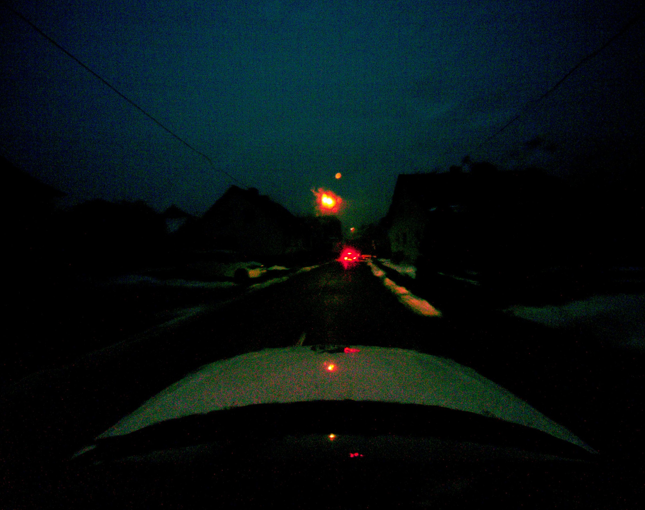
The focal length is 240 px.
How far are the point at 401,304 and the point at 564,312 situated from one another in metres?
3.42

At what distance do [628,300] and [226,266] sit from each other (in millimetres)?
14540

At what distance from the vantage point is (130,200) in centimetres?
1415

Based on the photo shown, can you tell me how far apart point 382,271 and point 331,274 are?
338 centimetres

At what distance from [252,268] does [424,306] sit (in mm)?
9620

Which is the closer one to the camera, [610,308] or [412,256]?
[610,308]

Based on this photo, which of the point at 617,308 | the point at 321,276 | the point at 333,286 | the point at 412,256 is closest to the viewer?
the point at 617,308

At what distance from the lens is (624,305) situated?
4.98m

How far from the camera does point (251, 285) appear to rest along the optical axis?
11119mm

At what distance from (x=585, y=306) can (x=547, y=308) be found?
726mm

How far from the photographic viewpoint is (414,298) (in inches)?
260

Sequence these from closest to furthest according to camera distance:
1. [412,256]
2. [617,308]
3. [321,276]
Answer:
[617,308]
[321,276]
[412,256]

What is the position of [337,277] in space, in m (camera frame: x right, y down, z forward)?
(0.93, 1.36, 14.65)

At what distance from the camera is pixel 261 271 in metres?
13.6

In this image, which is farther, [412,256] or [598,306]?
[412,256]

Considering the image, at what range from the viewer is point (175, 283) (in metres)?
12.1

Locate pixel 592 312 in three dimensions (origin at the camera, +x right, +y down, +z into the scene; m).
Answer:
(5.49, 1.15, 4.80)

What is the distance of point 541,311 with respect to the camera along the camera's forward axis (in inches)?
200

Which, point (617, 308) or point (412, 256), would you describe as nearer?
point (617, 308)

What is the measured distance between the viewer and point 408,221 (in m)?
23.3

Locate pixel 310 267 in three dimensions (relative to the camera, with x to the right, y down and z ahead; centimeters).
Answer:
(-112, 123, 2448)

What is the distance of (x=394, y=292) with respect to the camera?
8.71 metres

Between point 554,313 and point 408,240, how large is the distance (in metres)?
19.1
